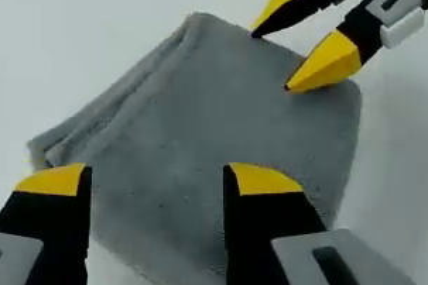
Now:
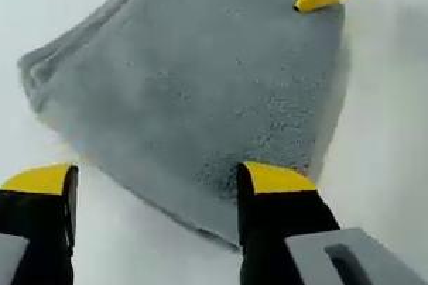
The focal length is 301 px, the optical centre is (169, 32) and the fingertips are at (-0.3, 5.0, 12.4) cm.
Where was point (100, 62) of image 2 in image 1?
[122, 146]
